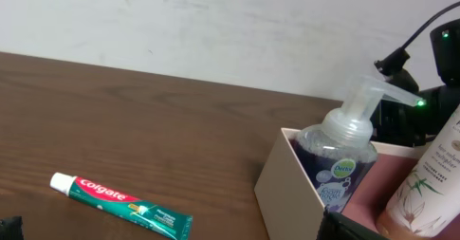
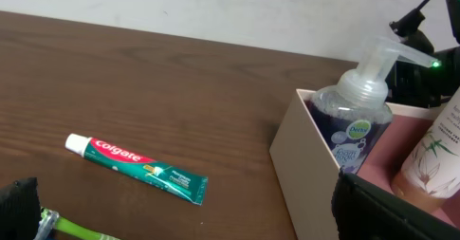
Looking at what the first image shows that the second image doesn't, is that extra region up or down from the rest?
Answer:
Up
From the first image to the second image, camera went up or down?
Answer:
Down
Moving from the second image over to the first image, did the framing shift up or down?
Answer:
Up
